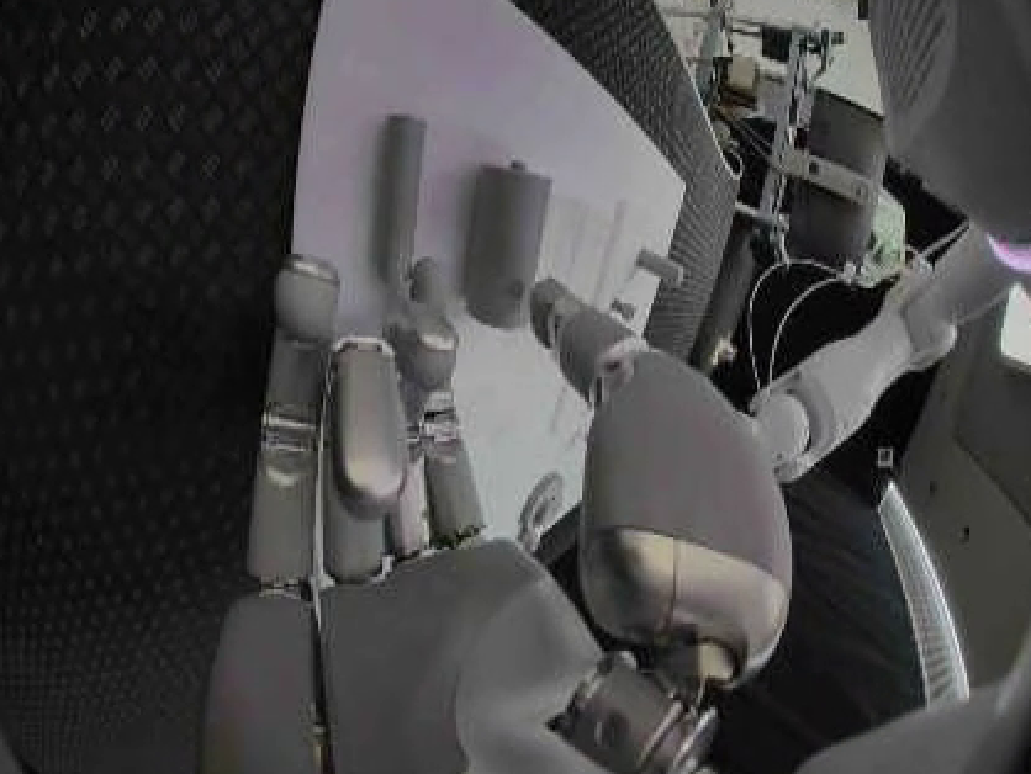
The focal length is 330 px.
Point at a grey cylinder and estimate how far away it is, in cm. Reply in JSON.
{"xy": [509, 203], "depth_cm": 13.7}
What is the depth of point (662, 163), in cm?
27.2
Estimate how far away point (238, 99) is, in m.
0.080
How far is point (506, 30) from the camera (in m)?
0.129
